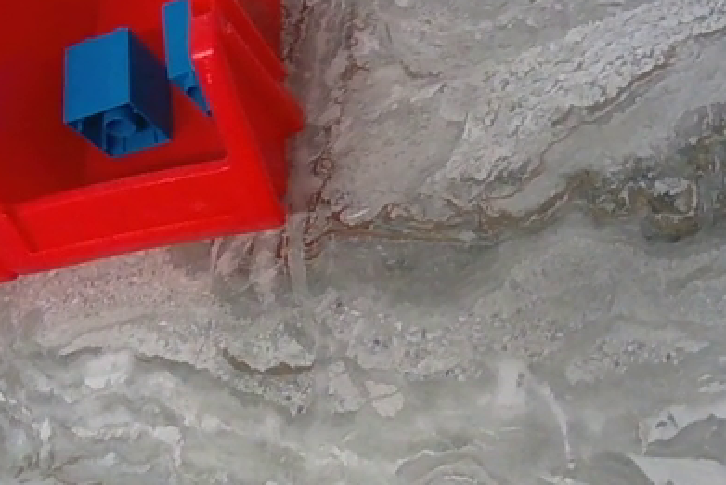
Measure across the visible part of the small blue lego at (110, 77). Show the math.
Real size: about 4.9 cm
Edge pixels: (101, 36), (127, 152)
Size in pixels = sqrt((127 - 101)^2 + (152 - 36)^2) = 119 px
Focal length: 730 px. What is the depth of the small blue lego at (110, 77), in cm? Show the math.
Distance from the camera = focal length * real size / size in pixels = 730 * 4.9 / 119 = 30.1 cm
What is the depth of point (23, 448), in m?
0.306
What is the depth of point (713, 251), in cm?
25.0
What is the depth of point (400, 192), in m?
0.289
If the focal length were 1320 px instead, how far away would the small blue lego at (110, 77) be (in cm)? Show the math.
Distance from the camera = focal length * real size / size in pixels = 1320 * 4.9 / 119 = 54.4 cm
